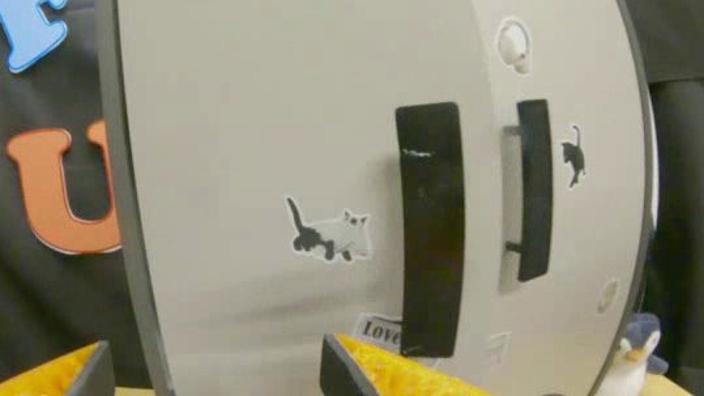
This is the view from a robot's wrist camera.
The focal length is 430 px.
Where along the depth axis is the spot at pixel column 124, row 353, counting from the camera? Measure in centimeters. A rough figure will do.

81 cm

I'd like the distance from the camera to the spot at pixel column 146, row 276. Measure in centimeters. A rough figure will do.

27 cm

Give me the depth of the spot at pixel column 37, row 302. Measure in centimeters. A rough figure will do.

73 cm

Am I right that the spot at pixel column 204, row 267 is closer to the camera than the spot at pixel column 408, row 11, or not?

No

Find the depth of the spot at pixel column 432, row 17. Measure in centimeters. A rough figure will do.

23 cm

